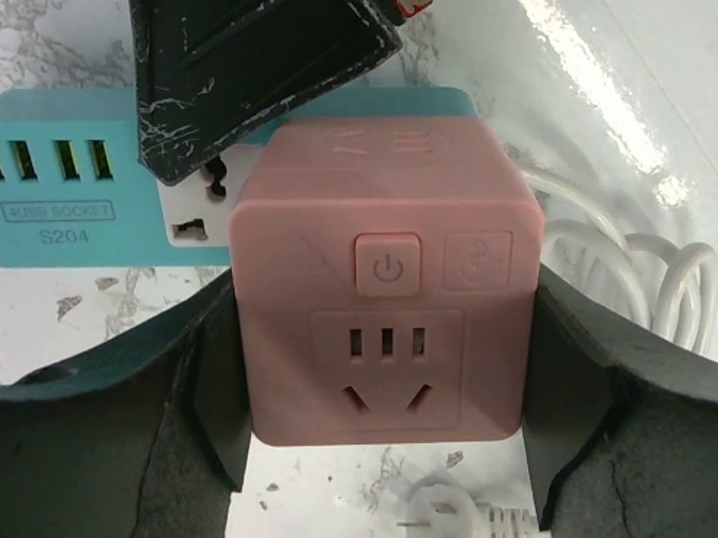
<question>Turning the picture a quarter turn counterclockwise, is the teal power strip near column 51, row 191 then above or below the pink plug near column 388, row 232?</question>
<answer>Below</answer>
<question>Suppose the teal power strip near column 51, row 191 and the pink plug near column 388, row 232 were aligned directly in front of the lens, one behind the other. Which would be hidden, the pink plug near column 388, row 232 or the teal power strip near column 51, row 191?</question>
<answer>The teal power strip</answer>
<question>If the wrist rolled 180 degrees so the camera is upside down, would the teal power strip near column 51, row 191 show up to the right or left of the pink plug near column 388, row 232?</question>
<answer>Right</answer>
